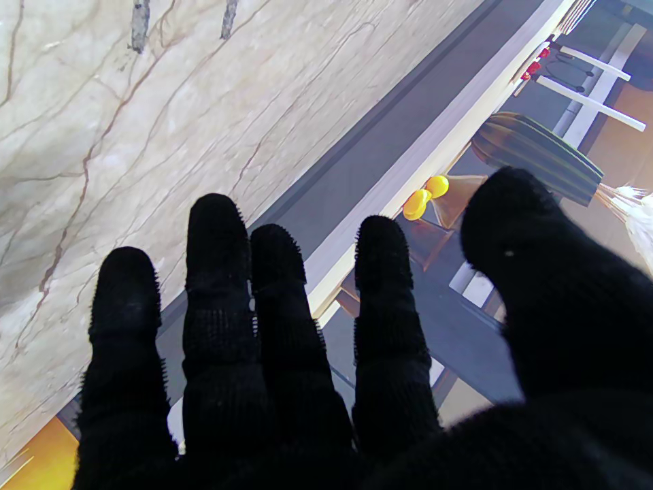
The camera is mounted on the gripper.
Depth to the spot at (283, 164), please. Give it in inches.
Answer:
17.0 in
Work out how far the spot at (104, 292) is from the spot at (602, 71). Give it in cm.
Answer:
89.9 cm
